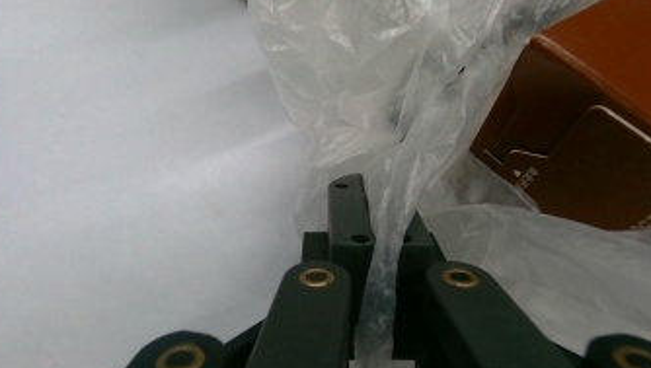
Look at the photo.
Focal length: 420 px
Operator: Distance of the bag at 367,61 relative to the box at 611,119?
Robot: Around 52 millimetres, point to point.
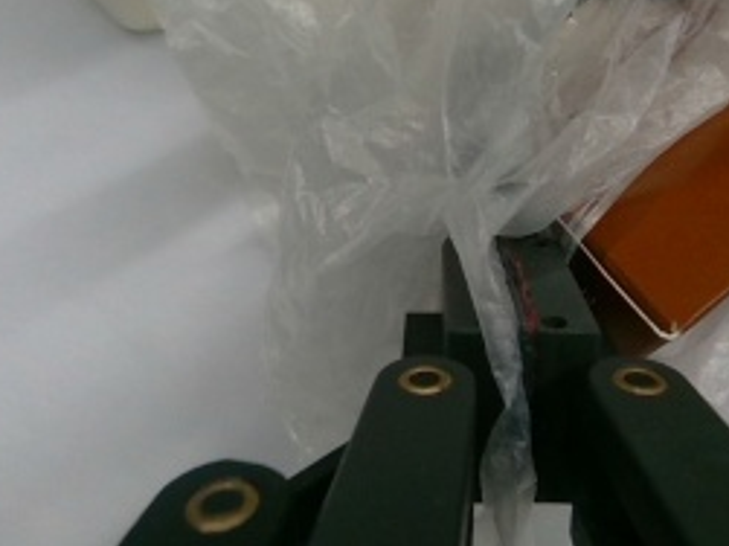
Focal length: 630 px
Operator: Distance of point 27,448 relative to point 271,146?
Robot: Around 75 millimetres, point to point.
